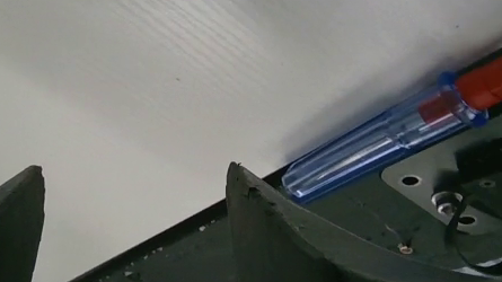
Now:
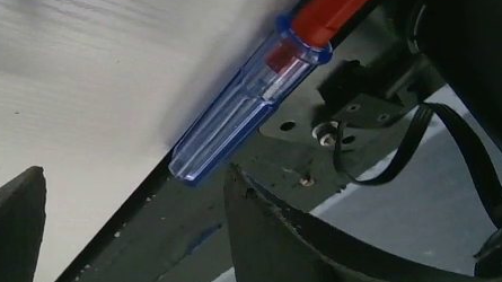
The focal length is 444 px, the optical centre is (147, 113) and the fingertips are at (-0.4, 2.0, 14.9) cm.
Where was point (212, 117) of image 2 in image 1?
[342, 145]
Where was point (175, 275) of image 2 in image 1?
out of view
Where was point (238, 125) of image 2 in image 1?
[365, 160]
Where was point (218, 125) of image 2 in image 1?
[345, 154]
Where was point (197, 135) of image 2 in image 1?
[321, 158]
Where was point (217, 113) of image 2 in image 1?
[348, 142]
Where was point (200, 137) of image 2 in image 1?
[323, 159]
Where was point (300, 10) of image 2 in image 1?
[469, 71]
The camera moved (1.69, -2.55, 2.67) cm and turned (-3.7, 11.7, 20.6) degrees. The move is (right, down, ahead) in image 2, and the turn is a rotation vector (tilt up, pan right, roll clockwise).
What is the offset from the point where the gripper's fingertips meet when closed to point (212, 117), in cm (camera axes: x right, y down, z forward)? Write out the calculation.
In image 1: (342, 145)
Lens distortion: small
Corrected for the turn = (342, 145) rotated by (3.7, -11.7, -20.6) degrees = (237, 65)
Parallax in y = 65 - 117 = -52 px
Pixels from centre = 65 - 113 = -48 px
Depth = (focal length * move down - pixels from centre * move ahead) / parallax = (444 * (-2.55) - (-48) * 2.67) / (-52) = (-1132.2 - (-128.16)) / (-52) = -1004.04 / (-52) = 19.3 cm
Right of the camera = (x - centre x) * depth / focal length = (212 - 147) * 19.3 / 444 = 2.8 cm
Down from the camera = (y - centre y) * depth / focal length = (117 - 113) * 19.3 / 444 = 0.2 cm
From the fingertips = (right, down, depth) - fingertips = (2.8, 0.2, 19.3) - (-0.4, 2.0, 14.9) = (3.2, -1.8, 4.4) cm
Between the fingers? no
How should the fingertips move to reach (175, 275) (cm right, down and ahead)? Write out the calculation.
In image 1: out of view, so can't triangulate
Estimated depth ≈ 35.1 cm
Right of the camera = (x - centre x) * depth / focal length = (175 - 147) * 35.1 / 444 = 2.2 cm
Down from the camera = (y - centre y) * depth / focal length = (275 - 113) * 35.1 / 444 = 12.8 cm
From the fingertips = (right, down, depth) - fingertips = (2.2, 12.8, 35.1) - (-0.4, 2.0, 14.9) = (2.6, 10.8, 20.2) cm
Between the fingers? no
